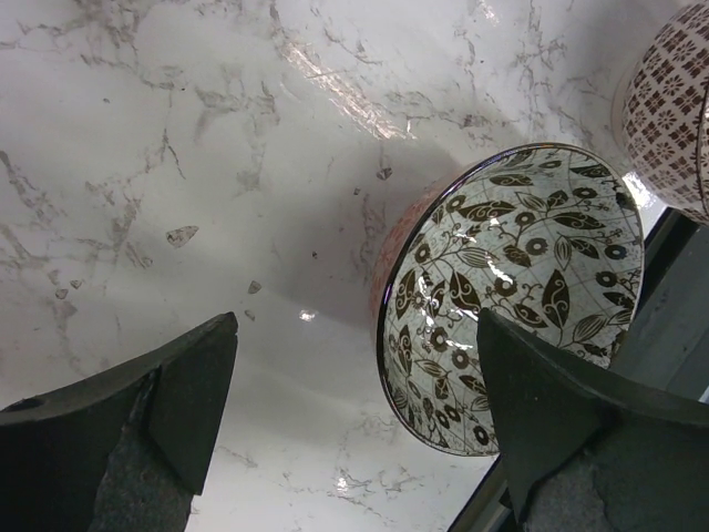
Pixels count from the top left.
[request] Let me know the depth of pixel <448, 458>. (Unit: centimeters) Round it. Use a full sentence.
[reply] The distance from the camera to pixel <448, 458> comes out to 24 cm.
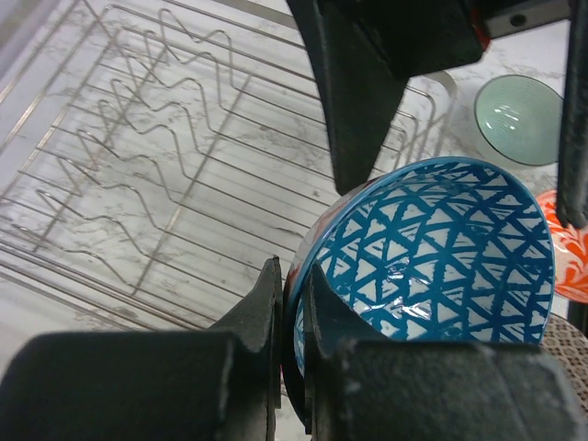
[request] Let me know the depth of pixel <532, 127>. (Unit: centimeters) Round it. Use a full sentence.
[reply] The distance from the camera to pixel <532, 127> comes out to 42 cm.
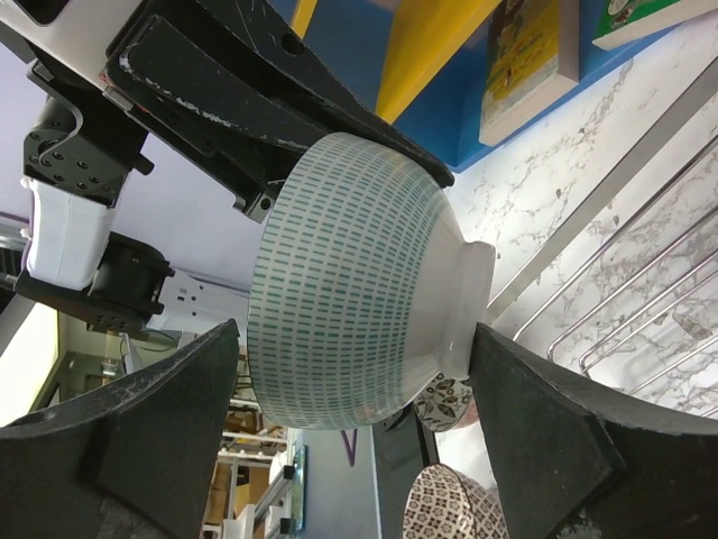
[request] Let me know the depth of pixel <339, 417>. (Unit: centimeters) Round it. Use a full sentence.
[reply] The distance from the camera to pixel <339, 417> comes out to 13 cm.
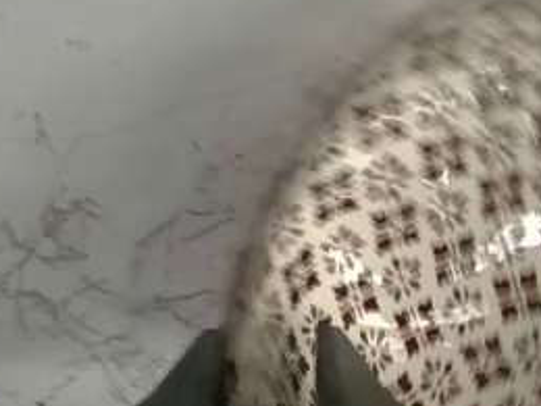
[request] Let me know the depth of pixel <55, 215>. (Unit: centimeters) Round it. Use a full sentence.
[reply] The distance from the camera to pixel <55, 215> comes out to 16 cm.
